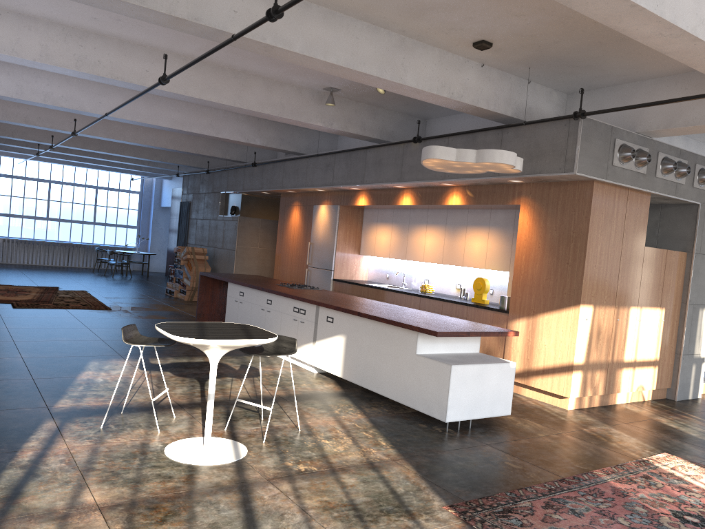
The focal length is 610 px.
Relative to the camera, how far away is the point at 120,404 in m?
5.73

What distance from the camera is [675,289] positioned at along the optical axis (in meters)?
8.29

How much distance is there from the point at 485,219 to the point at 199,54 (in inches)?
181

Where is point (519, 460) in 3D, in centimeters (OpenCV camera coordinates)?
(121, 156, 522)

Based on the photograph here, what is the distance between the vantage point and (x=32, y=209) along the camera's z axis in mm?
21198

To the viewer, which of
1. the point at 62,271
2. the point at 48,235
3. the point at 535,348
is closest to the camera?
the point at 535,348

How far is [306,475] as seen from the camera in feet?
14.5

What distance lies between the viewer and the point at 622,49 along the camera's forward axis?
6.29 metres

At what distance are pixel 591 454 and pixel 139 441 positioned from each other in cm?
393

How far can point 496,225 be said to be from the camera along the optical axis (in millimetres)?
9005

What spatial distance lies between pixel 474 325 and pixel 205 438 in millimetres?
3133

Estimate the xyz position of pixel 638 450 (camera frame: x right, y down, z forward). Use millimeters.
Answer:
(2506, 1658, 5870)

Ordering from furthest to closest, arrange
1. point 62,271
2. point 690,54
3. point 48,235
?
1. point 48,235
2. point 62,271
3. point 690,54

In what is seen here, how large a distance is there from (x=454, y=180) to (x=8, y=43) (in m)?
5.55

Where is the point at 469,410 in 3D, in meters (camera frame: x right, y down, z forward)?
(0.89, 1.29, 5.95)

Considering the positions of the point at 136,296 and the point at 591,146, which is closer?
the point at 591,146

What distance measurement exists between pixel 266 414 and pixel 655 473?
3516 mm

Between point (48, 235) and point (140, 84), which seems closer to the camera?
point (140, 84)

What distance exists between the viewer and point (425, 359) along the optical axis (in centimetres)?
607

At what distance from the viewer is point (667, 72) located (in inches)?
270

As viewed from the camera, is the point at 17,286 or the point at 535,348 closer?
the point at 535,348

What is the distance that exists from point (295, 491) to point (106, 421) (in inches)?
81.3

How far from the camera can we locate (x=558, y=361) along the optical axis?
7.31 meters
